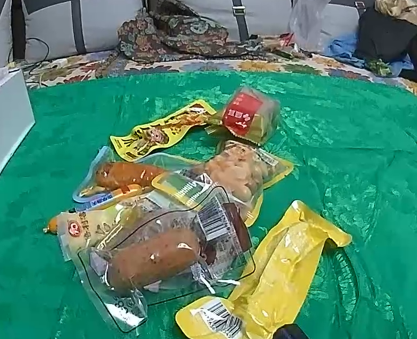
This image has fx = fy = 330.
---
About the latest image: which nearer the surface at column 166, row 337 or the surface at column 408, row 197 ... The surface at column 166, row 337.
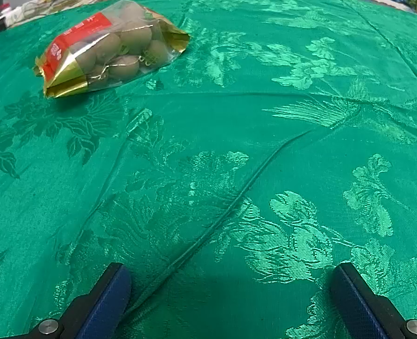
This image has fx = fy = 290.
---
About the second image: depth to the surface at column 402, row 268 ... 10.7 cm.
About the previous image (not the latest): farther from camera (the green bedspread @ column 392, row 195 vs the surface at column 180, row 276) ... The green bedspread @ column 392, row 195.
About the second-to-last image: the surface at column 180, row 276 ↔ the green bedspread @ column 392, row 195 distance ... 27.4 cm.
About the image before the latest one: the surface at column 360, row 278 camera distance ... 24.0 cm.
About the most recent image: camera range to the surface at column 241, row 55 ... 24.1 cm.
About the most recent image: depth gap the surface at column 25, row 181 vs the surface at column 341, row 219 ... 3.5 cm.
